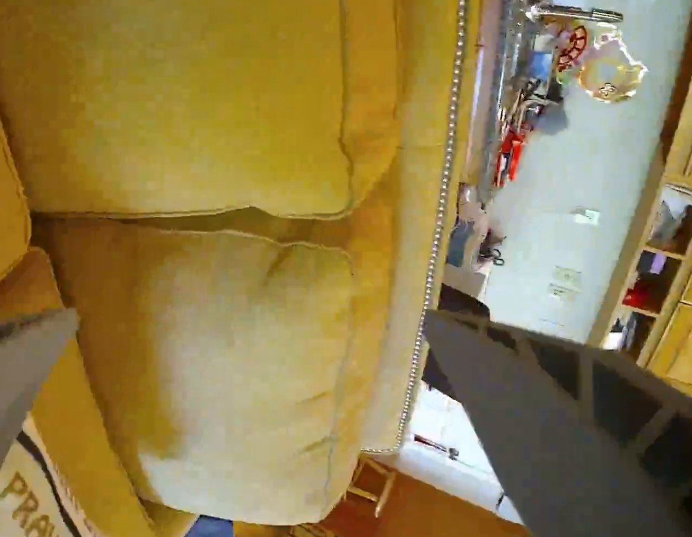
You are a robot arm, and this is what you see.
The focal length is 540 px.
### depth from camera for the spot at pixel (407,499)
Round it. Tell me briefly.
Estimated at 375cm.

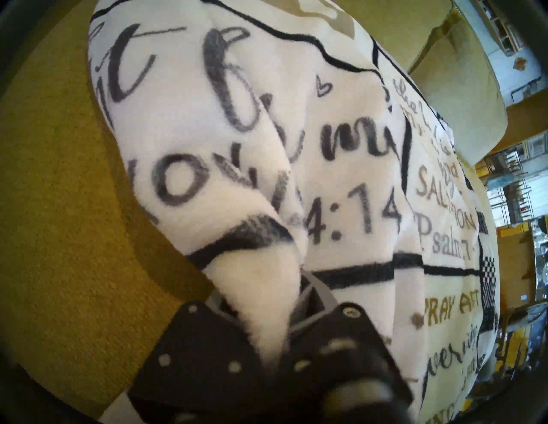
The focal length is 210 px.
### depth from camera for the spot at pixel (415,331)
Round it. Tell me briefly.
Estimated at 12cm.

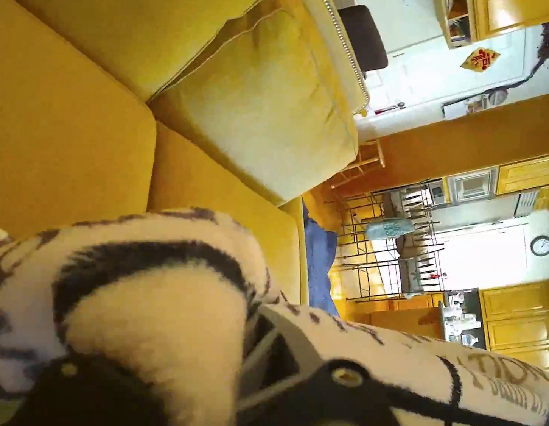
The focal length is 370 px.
### depth from camera for the spot at pixel (19,49)
Round it. Tell me briefly.
Estimated at 37cm.

